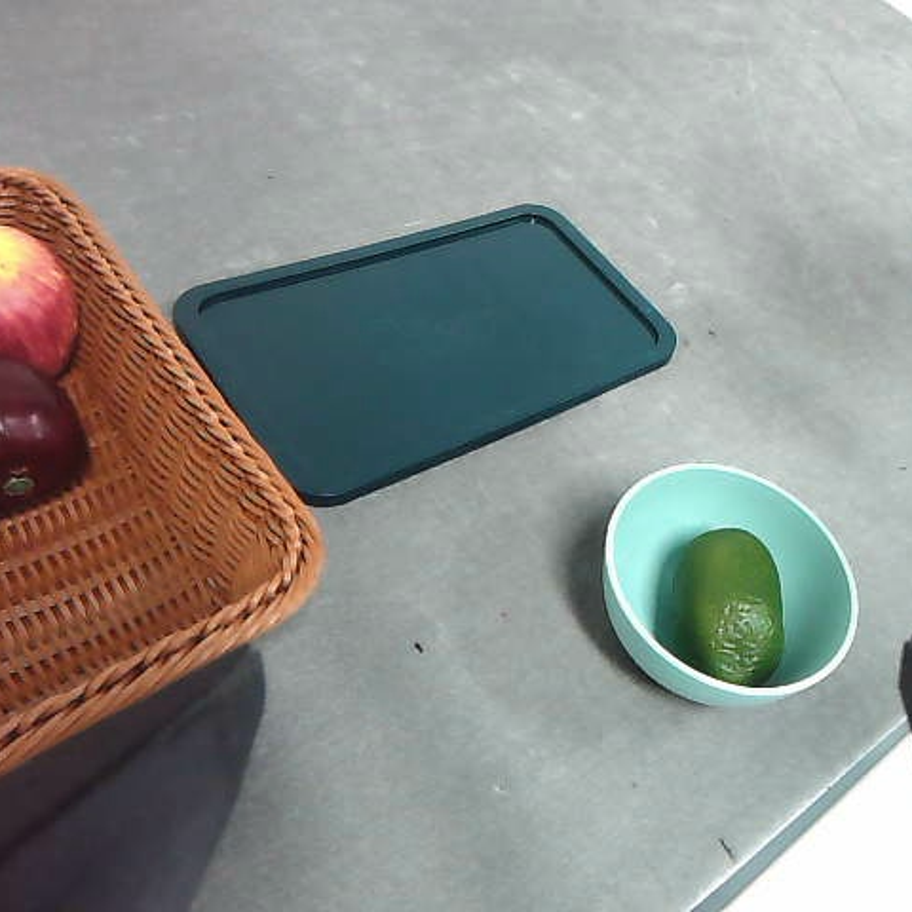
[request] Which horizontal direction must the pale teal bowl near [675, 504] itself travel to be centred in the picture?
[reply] left
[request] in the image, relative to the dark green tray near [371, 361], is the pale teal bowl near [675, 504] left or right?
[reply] right
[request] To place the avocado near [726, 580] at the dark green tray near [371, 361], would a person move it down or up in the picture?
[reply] up
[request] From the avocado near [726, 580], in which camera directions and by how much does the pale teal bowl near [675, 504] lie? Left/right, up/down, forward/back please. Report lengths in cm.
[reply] left 1.9 cm, up 3.2 cm, forward 4.4 cm
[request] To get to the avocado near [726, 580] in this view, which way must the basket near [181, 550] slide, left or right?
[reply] right
